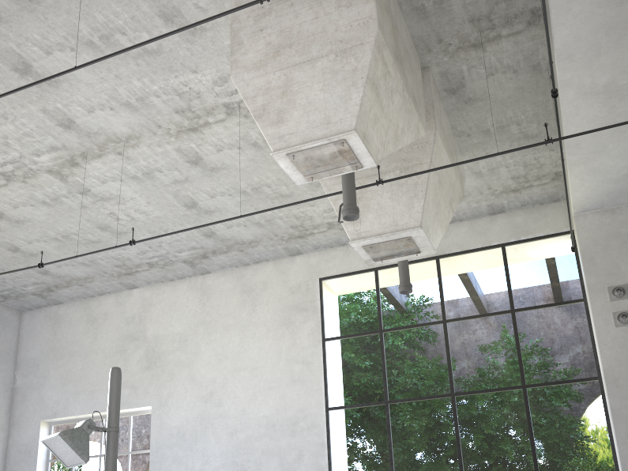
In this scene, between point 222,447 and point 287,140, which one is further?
point 222,447

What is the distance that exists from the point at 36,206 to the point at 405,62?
29.5 feet

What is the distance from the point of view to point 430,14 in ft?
34.1

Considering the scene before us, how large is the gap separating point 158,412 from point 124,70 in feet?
31.8

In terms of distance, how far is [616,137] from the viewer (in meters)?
12.2

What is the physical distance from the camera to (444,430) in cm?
2573

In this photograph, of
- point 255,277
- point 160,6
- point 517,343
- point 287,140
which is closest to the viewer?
point 287,140

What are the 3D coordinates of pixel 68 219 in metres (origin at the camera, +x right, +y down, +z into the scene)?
(-5.51, -0.36, 15.45)

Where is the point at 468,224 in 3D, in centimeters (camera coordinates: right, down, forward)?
(357, -23, 1639)

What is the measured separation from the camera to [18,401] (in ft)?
63.7

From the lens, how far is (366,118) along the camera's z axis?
322 inches

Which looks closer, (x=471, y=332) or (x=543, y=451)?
(x=543, y=451)

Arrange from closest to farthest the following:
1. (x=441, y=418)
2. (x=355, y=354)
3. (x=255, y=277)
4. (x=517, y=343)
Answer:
1. (x=517, y=343)
2. (x=255, y=277)
3. (x=441, y=418)
4. (x=355, y=354)

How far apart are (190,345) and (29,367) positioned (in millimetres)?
5476

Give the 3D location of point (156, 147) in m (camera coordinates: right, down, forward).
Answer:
(-2.95, -1.63, 13.06)

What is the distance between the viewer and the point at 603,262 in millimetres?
14145

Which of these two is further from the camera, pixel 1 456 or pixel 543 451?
pixel 543 451

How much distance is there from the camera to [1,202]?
14.6 meters

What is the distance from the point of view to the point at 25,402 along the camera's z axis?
19283 mm

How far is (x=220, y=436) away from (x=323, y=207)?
617 centimetres

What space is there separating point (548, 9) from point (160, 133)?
668 cm

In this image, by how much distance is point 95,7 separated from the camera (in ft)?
32.4

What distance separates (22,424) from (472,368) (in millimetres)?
20077
